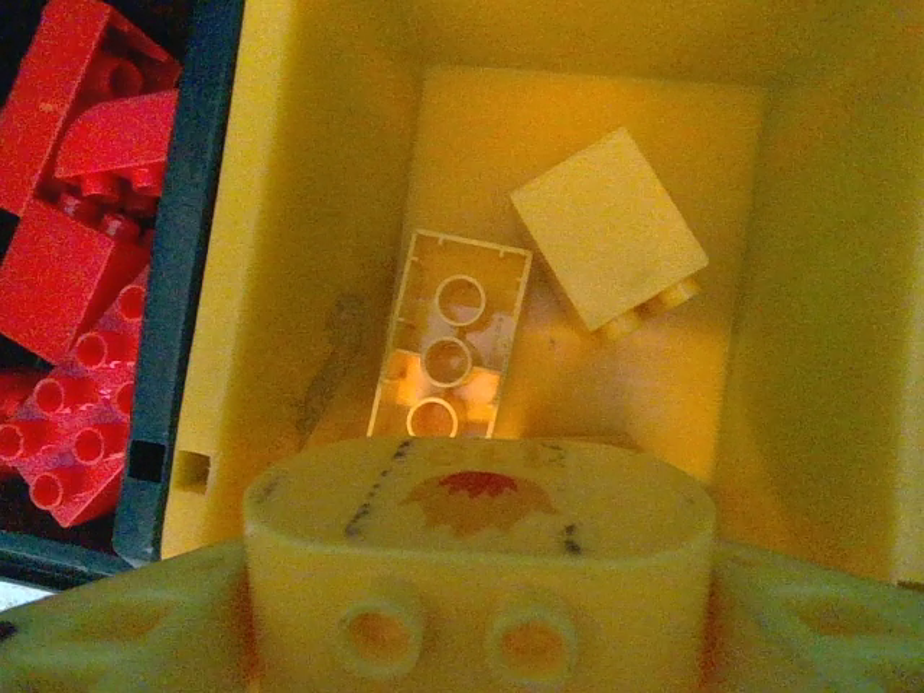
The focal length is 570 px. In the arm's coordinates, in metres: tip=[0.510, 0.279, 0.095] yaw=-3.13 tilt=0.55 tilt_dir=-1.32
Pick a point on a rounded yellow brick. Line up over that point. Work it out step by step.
Rounded yellow brick: at (477, 549)
Where the gripper would land: (472, 562)
Error right in the picture ≈ 0.005 m
Error up in the picture ≈ 0.011 m
Picture right, in the arm's axes = (cos(yaw), sin(yaw)) = (cos(-3.13), sin(-3.13)) = (-1.000, -0.012)
Picture up, in the arm's axes = (-sin(yaw), cos(yaw)) = (0.012, -1.000)
Move = error right × picture right + error up × picture up = 0.005 × (-1.000, -0.012) + 0.011 × (0.012, -1.000) = (-0.005, -0.011) m
New position = tip + move = (0.510, 0.279) + (-0.005, -0.011) = (0.505, 0.268) m
Length of the move = √((-0.005)² + (-0.011)²) = 0.012 m
Lined up to begin with (within 0.02 m)? 0.012 < 0.02, so yes
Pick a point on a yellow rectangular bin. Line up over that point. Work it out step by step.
Yellow rectangular bin: at (303, 217)
Where the gripper would land: (472, 562)
Error right in the picture ≈ -0.033 m
Error up in the picture ≈ 0.061 m
Picture right, in the arm's axes = (cos(yaw), sin(yaw)) = (cos(-3.13), sin(-3.13)) = (-1.000, -0.012)
Picture up, in the arm's axes = (-sin(yaw), cos(yaw)) = (0.012, -1.000)
Move = error right × picture right + error up × picture up = -0.033 × (-1.000, -0.012) + 0.061 × (0.012, -1.000) = (0.034, -0.061) m
New position = tip + move = (0.510, 0.279) + (0.034, -0.061) = (0.544, 0.218) m
Length of the move = √(0.034² + (-0.061)²) = 0.070 m
Lined up to begin with (within 0.02 m)? 0.070 ≥ 0.02, so no
